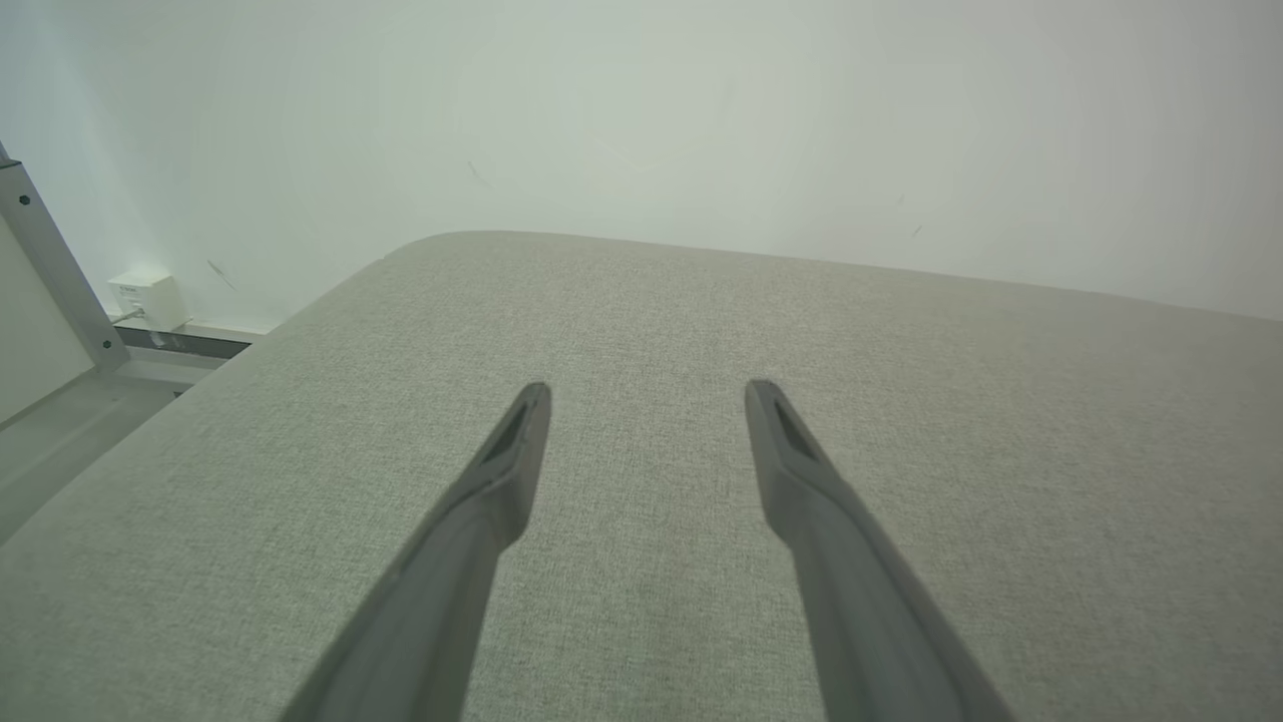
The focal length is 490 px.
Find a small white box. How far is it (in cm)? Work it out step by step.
Position in the image: (144, 298)
Endpoints: (136, 272), (165, 331)
Span in the image = √((165 − 136)² + (331 − 272)²) = 66 px
True span ≈ 10.7 cm
Distance from the camera = focal length × true span ÷ span in the image = 490 × 10.7 ÷ 66 = 79.4 cm
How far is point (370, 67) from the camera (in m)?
0.580
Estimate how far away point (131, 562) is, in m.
0.191
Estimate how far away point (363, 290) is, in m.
0.389
